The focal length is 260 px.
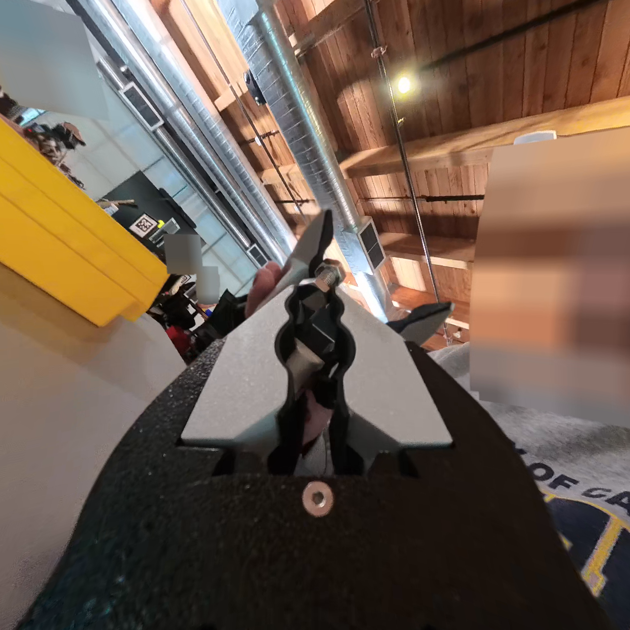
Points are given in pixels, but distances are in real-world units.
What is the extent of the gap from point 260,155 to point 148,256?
5.429 m

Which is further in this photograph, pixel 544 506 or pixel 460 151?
pixel 460 151

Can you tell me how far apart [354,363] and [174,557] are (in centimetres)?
6.0

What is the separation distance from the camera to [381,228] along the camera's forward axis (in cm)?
423.8

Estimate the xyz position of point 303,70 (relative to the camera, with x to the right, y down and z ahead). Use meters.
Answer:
(-0.133, -2.791, 3.016)

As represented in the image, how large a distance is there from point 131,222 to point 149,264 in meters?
5.346

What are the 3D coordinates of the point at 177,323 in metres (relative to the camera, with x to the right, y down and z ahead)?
(-2.318, 0.146, 4.440)

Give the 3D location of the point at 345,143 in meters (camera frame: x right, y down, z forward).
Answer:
(0.391, -2.226, 3.439)

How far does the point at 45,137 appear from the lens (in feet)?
7.514

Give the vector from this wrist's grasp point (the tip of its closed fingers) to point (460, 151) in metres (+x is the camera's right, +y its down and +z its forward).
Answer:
(1.230, -1.364, 2.082)

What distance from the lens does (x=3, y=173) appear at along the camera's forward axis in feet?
0.800

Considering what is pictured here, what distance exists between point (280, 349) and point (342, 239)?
3592mm

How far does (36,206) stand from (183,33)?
18.155 ft

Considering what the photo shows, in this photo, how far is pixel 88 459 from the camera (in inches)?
5.40

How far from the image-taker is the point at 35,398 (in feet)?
0.481

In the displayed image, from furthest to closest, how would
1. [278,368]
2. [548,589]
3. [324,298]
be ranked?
[324,298], [278,368], [548,589]

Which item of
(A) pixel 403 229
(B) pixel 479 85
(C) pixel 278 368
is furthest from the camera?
(A) pixel 403 229

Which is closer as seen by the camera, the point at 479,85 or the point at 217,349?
the point at 217,349

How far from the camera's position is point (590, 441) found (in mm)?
222

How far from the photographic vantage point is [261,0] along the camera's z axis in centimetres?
189.7

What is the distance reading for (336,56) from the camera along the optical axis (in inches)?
105.44

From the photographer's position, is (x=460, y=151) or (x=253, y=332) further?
(x=460, y=151)

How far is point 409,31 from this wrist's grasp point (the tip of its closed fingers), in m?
3.153

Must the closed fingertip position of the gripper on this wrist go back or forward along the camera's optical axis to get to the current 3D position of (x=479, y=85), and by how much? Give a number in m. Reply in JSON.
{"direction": "forward", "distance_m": 1.986}

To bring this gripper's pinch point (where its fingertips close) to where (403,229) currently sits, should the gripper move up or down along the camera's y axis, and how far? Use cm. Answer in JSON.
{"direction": "up", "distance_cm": 125.8}

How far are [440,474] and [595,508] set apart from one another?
0.700ft

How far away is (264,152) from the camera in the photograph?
470.0 cm
